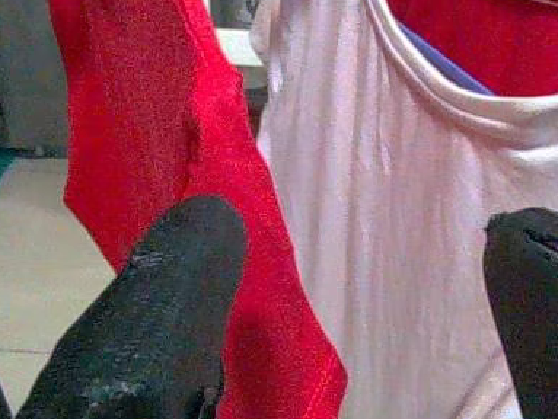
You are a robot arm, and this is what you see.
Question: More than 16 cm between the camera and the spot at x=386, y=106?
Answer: Yes

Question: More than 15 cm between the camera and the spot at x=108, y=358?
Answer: No

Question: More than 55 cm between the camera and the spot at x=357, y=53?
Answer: No

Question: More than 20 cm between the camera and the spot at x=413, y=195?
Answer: Yes

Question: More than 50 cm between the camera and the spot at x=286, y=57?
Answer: No

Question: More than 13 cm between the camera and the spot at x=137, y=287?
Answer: No

